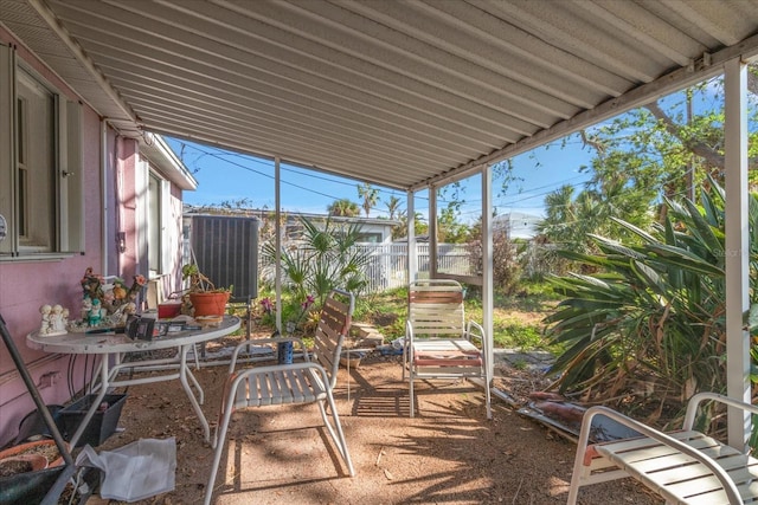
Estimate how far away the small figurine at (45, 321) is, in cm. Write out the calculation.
Edges: (46, 304), (42, 335)
Physical size: about 16.8 cm
Size in the image = sqrt((46 - 42)^2 + (335 - 304)^2) = 31 px
Focal length: about 360 px
Depth = focal length * physical size / size in the image = 360 * 16.8 / 31 = 195.1 cm
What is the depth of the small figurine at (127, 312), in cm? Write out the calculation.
Edges: (125, 303), (125, 326)
Physical size: about 15.2 cm
Size in the image = 326 - 303 = 23 px
Depth = focal length * physical size / size in the image = 360 * 15.2 / 23 = 237.9 cm
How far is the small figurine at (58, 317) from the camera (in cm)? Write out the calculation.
Edges: (58, 304), (55, 334)
Physical size: about 16.7 cm
Size in the image = sqrt((58 - 55)^2 + (334 - 304)^2) = 30 px
Depth = focal length * physical size / size in the image = 360 * 16.7 / 30 = 200.4 cm
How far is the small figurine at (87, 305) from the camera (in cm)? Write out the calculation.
Edges: (87, 295), (85, 319)
Physical size: about 14.9 cm
Size in the image = sqrt((87 - 85)^2 + (319 - 295)^2) = 24 px
Depth = focal length * physical size / size in the image = 360 * 14.9 / 24 = 223.5 cm
